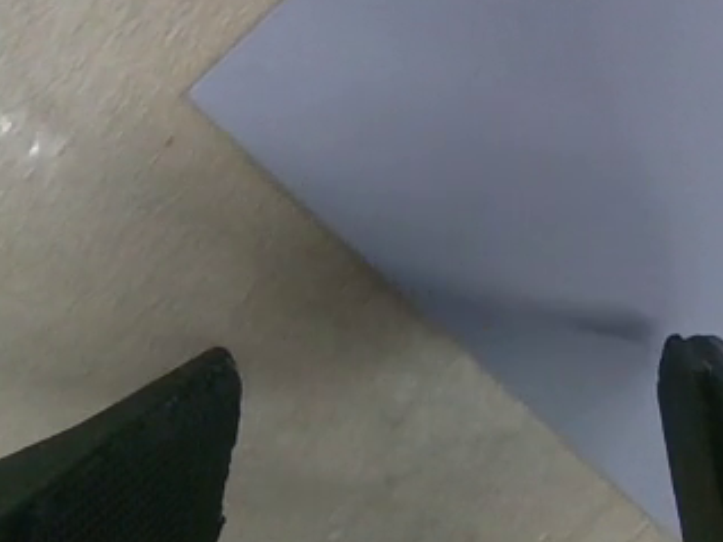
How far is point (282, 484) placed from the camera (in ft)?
0.542

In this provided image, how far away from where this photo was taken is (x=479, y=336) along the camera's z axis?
0.156m

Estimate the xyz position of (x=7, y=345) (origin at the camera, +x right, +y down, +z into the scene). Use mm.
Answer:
(-51, 11, 153)

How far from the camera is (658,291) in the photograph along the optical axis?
154 millimetres

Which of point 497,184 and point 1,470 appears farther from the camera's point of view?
point 497,184

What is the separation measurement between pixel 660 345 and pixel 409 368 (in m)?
0.042

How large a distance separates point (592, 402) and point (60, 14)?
0.100m

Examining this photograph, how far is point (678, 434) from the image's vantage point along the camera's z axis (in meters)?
0.152

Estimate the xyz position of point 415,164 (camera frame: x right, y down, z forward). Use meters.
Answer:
(0.008, -0.016, 0.144)

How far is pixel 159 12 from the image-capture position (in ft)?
0.441

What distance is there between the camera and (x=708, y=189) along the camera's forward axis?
0.147 meters

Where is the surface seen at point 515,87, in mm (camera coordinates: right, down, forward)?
(23, -27, 140)

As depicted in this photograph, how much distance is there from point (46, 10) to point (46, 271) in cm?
3.7

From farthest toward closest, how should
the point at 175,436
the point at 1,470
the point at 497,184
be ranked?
the point at 497,184
the point at 175,436
the point at 1,470

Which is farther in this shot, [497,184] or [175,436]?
[497,184]

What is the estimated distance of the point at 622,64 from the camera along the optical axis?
13.9 centimetres

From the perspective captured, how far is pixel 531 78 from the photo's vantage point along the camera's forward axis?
0.457 feet

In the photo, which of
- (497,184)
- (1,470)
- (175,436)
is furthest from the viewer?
(497,184)

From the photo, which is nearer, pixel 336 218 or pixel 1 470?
pixel 1 470

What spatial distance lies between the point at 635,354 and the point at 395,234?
0.150 feet

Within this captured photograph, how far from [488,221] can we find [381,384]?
3.2cm

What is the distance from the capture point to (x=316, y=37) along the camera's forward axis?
0.136 m

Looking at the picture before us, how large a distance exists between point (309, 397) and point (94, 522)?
0.059 meters
